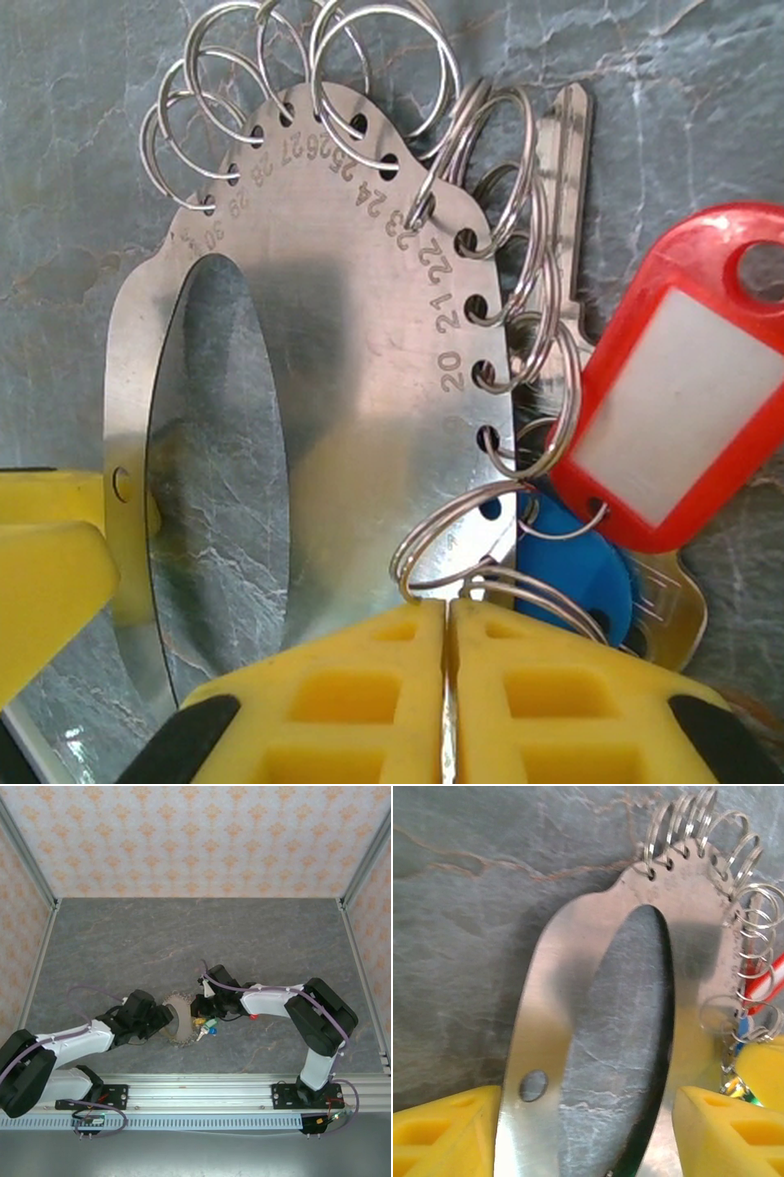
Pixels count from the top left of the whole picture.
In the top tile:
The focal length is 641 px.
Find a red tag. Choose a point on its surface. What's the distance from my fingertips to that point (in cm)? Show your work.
Where the fingertips would meet: at (455, 627), depth ≈ 9.3 cm
Red tag: at (707, 376), depth ≈ 7.2 cm
Forward = object depth - fingertip depth = 7.2 - 9.3 = -2.1 cm
Right of the fingertips ≈ 2.9 cm
Down from the fingertips ≈ -3.6 cm
Distance = sqrt(forward^2 + right^2 + down^2) = sqrt((-2.1)^2 + 2.9^2 + (-3.6)^2) = 5.1 cm
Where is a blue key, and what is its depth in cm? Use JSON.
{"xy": [586, 586], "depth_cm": 9.0}
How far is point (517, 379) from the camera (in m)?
0.090
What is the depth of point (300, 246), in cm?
11.3
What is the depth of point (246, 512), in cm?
14.6
